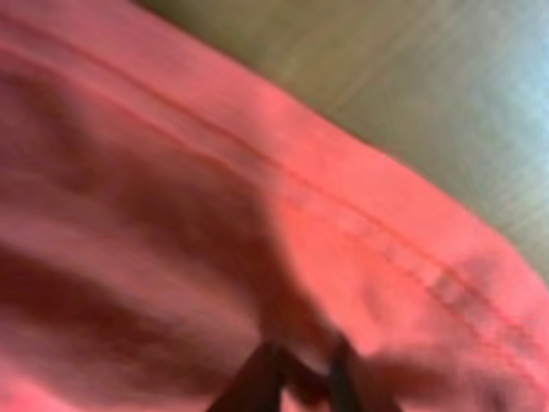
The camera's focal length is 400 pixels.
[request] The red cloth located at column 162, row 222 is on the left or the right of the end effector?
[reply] To line up with the red cloth located at column 162, row 222, the gripper must shift left.
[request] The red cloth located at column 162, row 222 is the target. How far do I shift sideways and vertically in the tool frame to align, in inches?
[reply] The sideways and vertical offset from the gripper's axis to the red cloth located at column 162, row 222 is 1.2 inches to the left and 1.4 inches up.
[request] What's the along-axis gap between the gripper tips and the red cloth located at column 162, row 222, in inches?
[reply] The forward distance from the fingertips along the gripper's axis to the red cloth located at column 162, row 222 is 0.2 inches.
